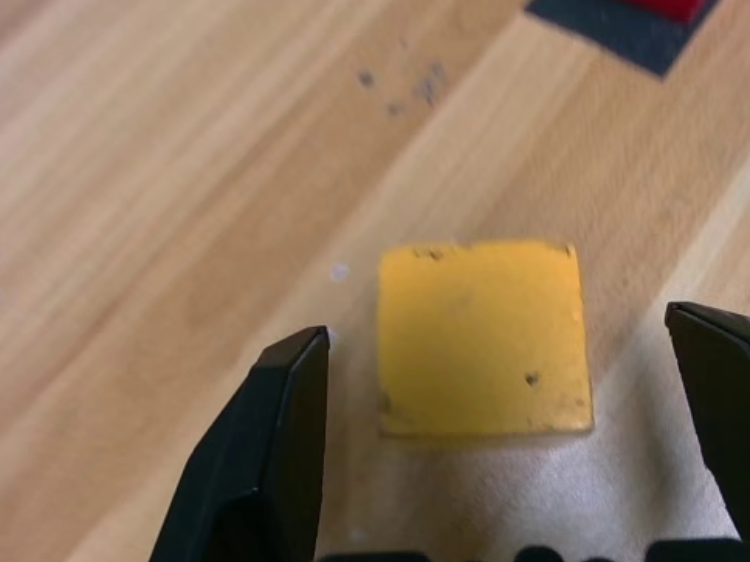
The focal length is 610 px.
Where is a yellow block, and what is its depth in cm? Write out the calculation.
Pixel: (481, 342)
Opposite edges: (379, 343), (585, 335)
Apparent size = √((585 - 379)² + (343 - 335)²) = 206 px
True size ≈ 3.9 cm
Depth = focal length × true size / apparent size = 610 × 3.9 / 206 = 11.5 cm
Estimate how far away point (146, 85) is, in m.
0.188
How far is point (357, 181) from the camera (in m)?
0.171
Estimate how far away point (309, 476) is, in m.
0.101
